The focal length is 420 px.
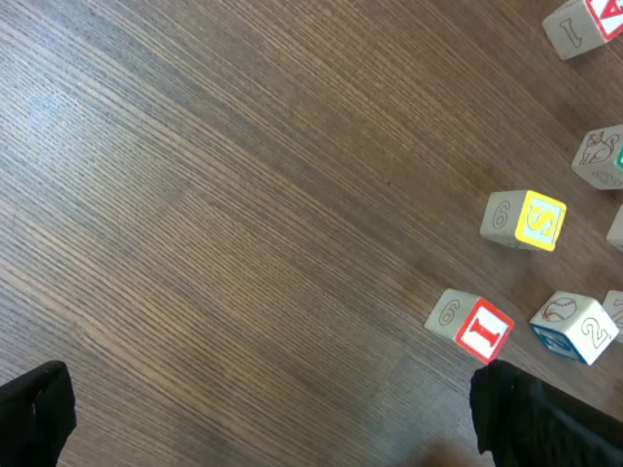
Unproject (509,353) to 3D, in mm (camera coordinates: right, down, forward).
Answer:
(131, 80, 288)

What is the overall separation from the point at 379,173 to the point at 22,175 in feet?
0.637

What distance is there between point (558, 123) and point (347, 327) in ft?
0.654

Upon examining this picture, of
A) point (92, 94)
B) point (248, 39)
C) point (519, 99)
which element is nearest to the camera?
point (92, 94)

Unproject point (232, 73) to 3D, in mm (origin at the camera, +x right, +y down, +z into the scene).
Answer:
(-44, -89, 230)

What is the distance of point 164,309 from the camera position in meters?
0.222

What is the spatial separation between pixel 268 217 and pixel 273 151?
3.7cm

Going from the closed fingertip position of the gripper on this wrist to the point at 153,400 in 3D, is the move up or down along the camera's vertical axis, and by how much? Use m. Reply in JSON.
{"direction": "down", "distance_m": 0.056}

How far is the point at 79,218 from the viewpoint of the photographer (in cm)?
20.8

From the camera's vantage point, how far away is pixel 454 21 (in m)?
0.270

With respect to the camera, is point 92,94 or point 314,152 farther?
point 314,152

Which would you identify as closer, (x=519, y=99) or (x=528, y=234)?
(x=528, y=234)

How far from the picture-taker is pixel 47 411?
81 millimetres

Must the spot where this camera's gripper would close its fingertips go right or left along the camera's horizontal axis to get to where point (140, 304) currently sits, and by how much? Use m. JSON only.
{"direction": "left", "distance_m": 0.083}

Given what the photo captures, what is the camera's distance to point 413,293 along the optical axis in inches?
10.47

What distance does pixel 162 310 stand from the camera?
0.728ft

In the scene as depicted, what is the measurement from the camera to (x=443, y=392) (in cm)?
27.4

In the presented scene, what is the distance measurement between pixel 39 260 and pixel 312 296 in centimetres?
14.6

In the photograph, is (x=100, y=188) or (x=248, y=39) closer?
(x=100, y=188)

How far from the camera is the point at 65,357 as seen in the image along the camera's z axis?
0.682ft

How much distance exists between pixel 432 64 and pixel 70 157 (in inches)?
8.54

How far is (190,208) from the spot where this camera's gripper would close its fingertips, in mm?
150

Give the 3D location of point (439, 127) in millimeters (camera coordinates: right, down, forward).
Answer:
(79, -66, 268)

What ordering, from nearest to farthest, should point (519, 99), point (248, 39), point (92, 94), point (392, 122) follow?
1. point (92, 94)
2. point (248, 39)
3. point (392, 122)
4. point (519, 99)

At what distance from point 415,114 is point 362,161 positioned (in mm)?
46

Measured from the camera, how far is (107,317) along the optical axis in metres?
0.214

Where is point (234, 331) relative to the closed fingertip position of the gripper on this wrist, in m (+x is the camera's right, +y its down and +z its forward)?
(-0.036, 0.021, 0.139)
